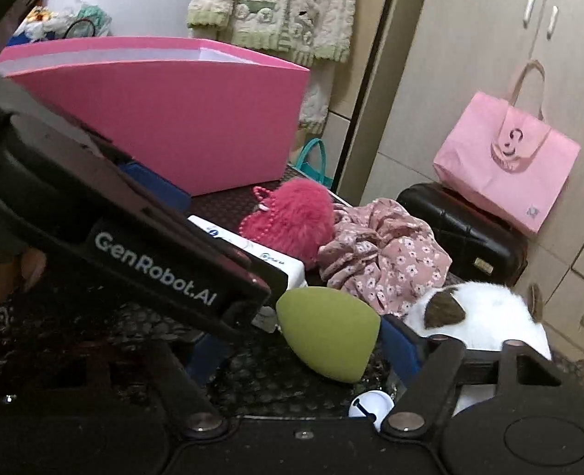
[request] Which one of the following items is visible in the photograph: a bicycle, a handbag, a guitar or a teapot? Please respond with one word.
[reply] Handbag
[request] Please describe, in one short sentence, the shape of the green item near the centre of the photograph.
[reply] It is rounded and tapers towards the bottom.
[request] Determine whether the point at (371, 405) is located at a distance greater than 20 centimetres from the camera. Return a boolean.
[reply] false
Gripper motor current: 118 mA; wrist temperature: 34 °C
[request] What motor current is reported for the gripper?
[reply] 118 mA
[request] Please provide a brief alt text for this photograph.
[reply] Robotic gripper among assorted items on a dark surface
